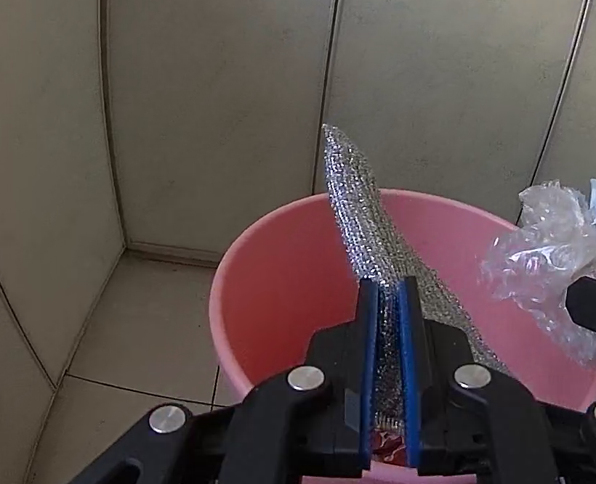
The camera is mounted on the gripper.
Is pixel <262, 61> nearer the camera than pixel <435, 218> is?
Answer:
No.
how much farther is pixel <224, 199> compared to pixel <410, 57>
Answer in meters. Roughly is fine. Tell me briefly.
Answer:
Subtracting the depth of pixel <410, 57> from that of pixel <224, 199> gives 0.19 m.
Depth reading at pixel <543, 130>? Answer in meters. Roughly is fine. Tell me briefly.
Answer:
Seen from the camera, pixel <543, 130> lies at a depth of 0.68 m.
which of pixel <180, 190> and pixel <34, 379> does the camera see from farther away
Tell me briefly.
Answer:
In this photo, of pixel <180, 190> and pixel <34, 379>, the more distant one is pixel <180, 190>.
